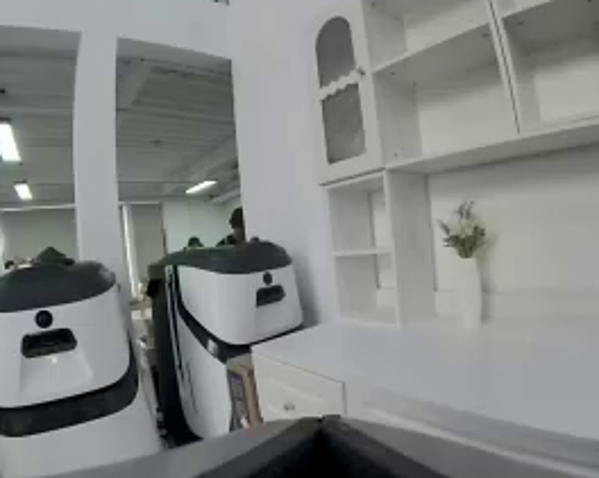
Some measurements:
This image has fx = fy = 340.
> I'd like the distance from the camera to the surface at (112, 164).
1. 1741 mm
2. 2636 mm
1. 1741 mm
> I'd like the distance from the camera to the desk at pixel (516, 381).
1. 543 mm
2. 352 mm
1. 543 mm
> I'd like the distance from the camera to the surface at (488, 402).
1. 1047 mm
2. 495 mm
2. 495 mm
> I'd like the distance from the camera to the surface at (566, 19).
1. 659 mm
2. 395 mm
1. 659 mm
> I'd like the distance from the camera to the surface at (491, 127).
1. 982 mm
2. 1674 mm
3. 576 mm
1. 982 mm
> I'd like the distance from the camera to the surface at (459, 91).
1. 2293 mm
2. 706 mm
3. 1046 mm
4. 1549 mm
3. 1046 mm
